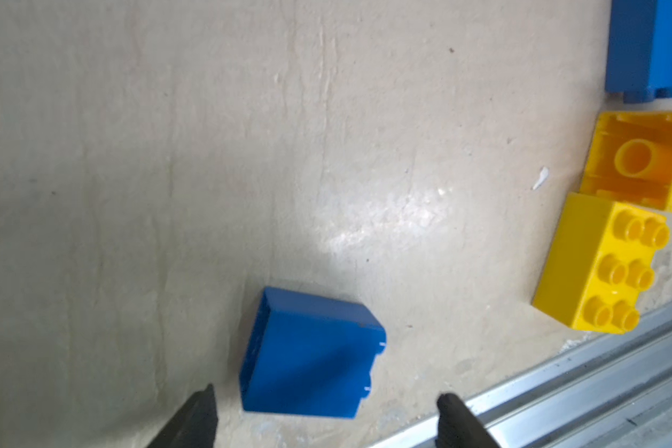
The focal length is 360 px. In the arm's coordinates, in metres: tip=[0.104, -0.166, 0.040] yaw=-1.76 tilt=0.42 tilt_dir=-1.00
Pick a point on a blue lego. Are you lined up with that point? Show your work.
Blue lego: at (318, 339)
Going straight down, the gripper lands at: (306, 376)
Gap right in the image: about 0.004 m
Gap up in the image: about 0.012 m
Image right, in the arm's axes = (cos(yaw), sin(yaw)) = (cos(-1.76), sin(-1.76)) = (-0.188, -0.982)
Image up, in the arm's axes = (-sin(yaw), cos(yaw)) = (0.982, -0.188)
Move = gap right * image right + gap up * image up = 0.004 * (-0.188, -0.982) + 0.012 * (0.982, -0.188) = (0.011, -0.006) m
New position = tip + move = (0.104, -0.166) + (0.011, -0.006) = (0.115, -0.172) m
Distance to move = sqrt(0.011^2 + (-0.006)^2) = 0.013 m
Lined up (within 0.02 m)? 0.013 < 0.02, so yes
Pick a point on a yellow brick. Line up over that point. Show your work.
Yellow brick: at (596, 275)
Going straight down, the gripper lands at: (306, 376)
Gap right in the image: about 0.113 m
Gap up in the image: about 0.021 m
Image right, in the arm's axes = (cos(yaw), sin(yaw)) = (cos(-1.76), sin(-1.76)) = (-0.188, -0.982)
Image up, in the arm's axes = (-sin(yaw), cos(yaw)) = (0.982, -0.188)
Move = gap right * image right + gap up * image up = 0.113 * (-0.188, -0.982) + 0.021 * (0.982, -0.188) = (-0.001, -0.115) m
New position = tip + move = (0.104, -0.166) + (-0.001, -0.115) = (0.103, -0.281) m
Distance to move = sqrt((-0.001)^2 + (-0.115)^2) = 0.115 m
Lined up to begin with (within 0.02 m)? 0.115 >= 0.02, so no
